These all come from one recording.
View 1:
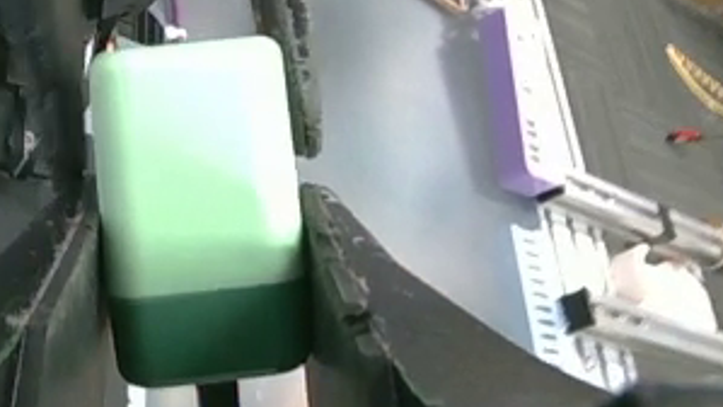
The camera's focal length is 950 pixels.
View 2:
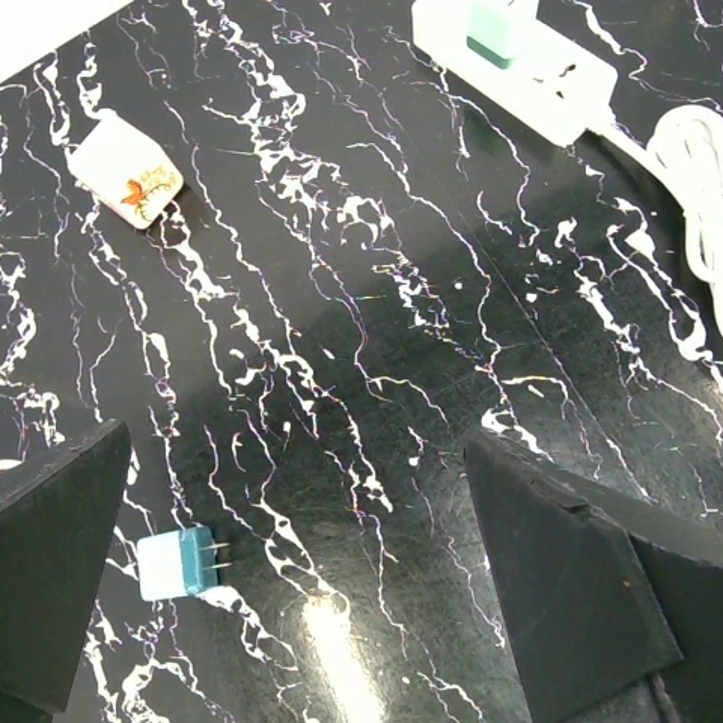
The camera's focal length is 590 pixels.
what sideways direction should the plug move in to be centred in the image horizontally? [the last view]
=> left
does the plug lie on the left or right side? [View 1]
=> left
